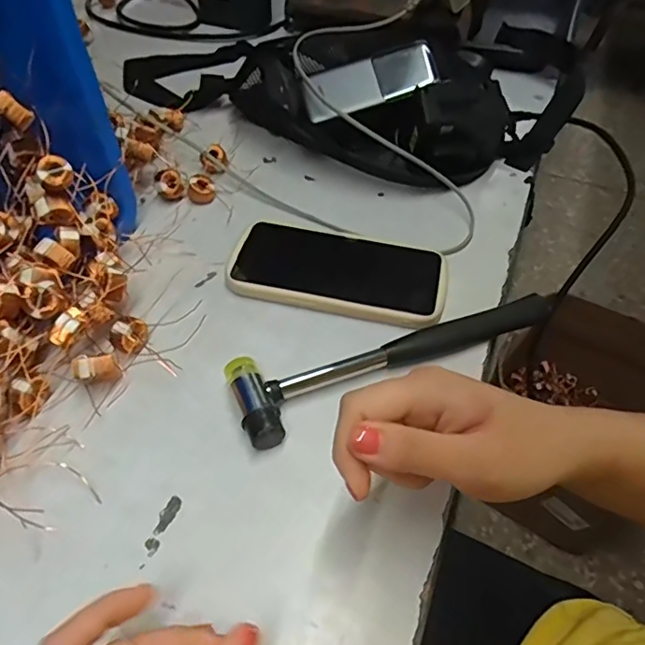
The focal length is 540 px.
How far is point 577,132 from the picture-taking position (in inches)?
65.09

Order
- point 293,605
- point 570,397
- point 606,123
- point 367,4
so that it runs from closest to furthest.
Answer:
point 293,605
point 367,4
point 570,397
point 606,123

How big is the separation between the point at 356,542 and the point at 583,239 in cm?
149.4

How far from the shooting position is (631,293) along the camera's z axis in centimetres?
139.6

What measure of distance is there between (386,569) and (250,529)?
0.08 meters

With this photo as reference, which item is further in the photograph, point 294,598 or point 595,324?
point 595,324

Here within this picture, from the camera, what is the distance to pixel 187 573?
0.955ft

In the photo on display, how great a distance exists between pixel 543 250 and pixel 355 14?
1020 millimetres

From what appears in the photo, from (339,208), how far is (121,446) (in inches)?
11.27

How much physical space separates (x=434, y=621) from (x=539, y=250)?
1.16m

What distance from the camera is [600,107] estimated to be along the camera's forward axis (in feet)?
5.51

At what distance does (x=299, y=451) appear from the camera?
0.33 meters

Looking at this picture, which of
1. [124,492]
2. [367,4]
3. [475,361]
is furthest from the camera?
[367,4]

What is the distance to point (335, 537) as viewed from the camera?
0.983 ft

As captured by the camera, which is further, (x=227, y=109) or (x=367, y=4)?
(x=367, y=4)

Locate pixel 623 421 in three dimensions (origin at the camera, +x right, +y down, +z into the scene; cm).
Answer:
(16.6, 5.4, 29.7)

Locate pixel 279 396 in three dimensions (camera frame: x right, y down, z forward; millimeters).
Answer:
(-28, 47, 342)

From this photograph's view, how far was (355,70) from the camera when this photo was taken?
50.8 cm

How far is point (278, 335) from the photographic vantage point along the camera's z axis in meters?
0.40

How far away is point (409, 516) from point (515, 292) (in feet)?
3.51

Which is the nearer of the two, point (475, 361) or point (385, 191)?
point (475, 361)

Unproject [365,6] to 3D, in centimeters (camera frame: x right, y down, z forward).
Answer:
(5.5, -39.8, 67.9)

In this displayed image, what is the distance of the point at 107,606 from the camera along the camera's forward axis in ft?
0.76
